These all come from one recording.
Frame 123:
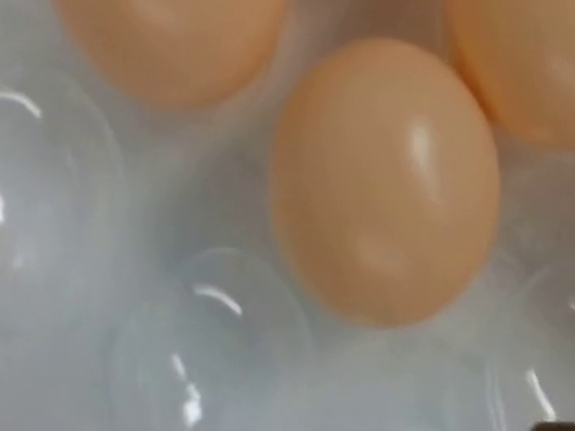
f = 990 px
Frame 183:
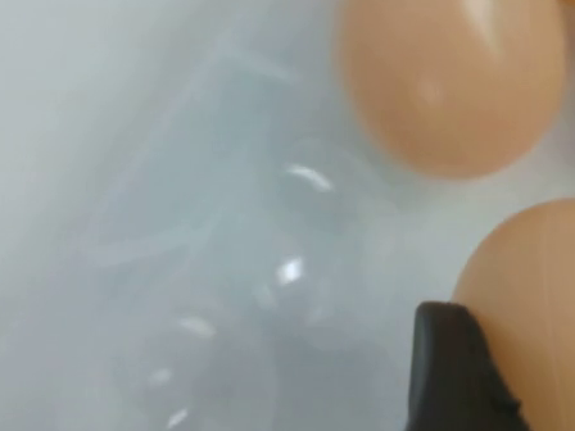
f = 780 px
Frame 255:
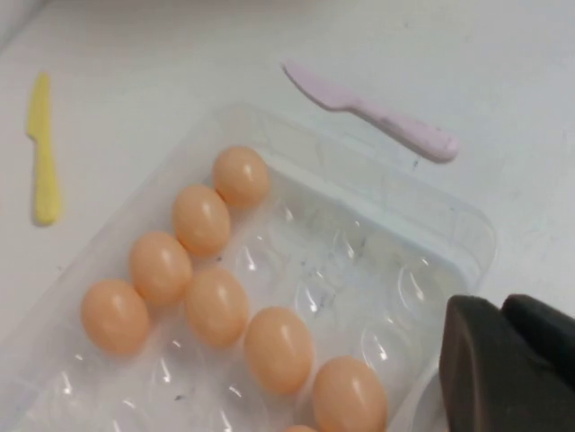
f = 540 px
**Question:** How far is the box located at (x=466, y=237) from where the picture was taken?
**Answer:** The depth is 39.6 centimetres.

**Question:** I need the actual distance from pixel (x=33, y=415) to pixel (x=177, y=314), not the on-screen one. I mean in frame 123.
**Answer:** Close to 4.2 centimetres.

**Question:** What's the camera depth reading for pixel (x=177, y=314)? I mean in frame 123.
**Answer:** Somewhere near 22.4 centimetres.

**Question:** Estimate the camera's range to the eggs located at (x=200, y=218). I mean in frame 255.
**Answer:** The camera is 39.9 centimetres from the eggs located at (x=200, y=218).

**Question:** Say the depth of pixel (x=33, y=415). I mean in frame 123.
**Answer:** It's about 23.0 centimetres away.

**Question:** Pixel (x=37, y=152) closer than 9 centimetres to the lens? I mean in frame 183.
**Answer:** Nope.

